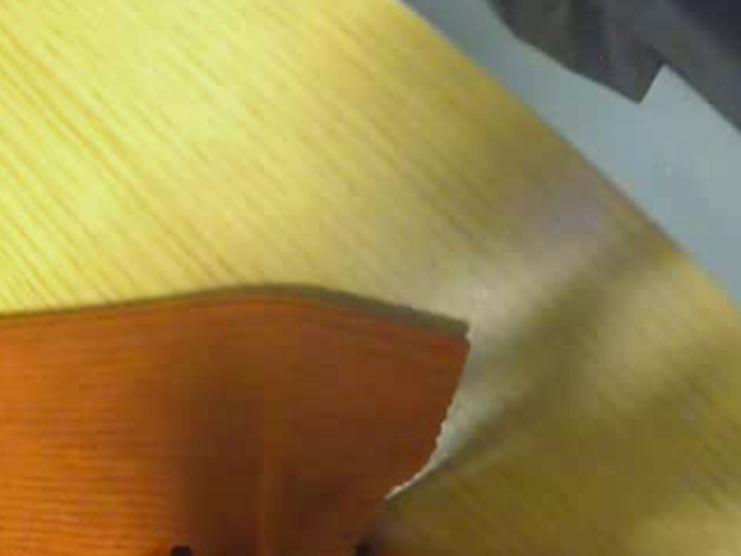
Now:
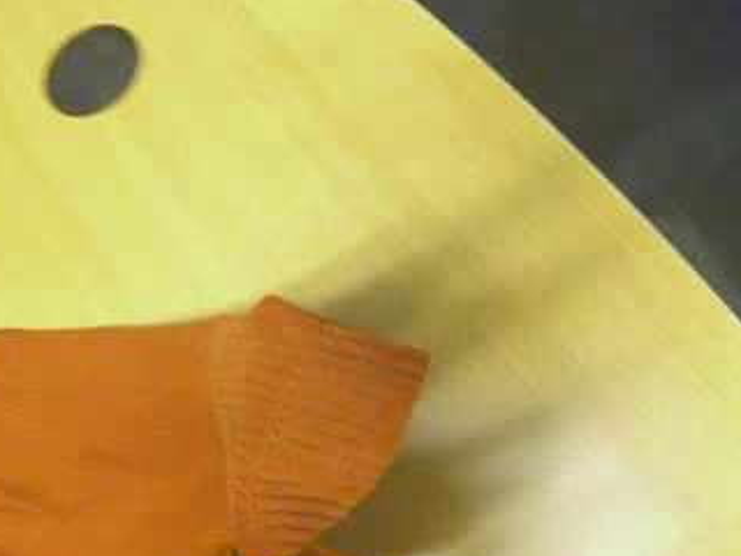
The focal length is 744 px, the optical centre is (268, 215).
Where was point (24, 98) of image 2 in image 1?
out of view
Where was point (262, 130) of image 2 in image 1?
out of view
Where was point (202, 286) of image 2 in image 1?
out of view
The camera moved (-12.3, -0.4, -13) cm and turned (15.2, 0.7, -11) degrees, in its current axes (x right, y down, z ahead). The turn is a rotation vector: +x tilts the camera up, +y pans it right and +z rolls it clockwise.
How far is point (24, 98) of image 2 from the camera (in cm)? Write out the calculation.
Same point in image 1: out of view, so can't triangulate
Estimated depth ≈ 37.8 cm
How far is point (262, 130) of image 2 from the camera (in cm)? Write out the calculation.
Same point in image 1: out of view, so can't triangulate
Estimated depth ≈ 33.2 cm
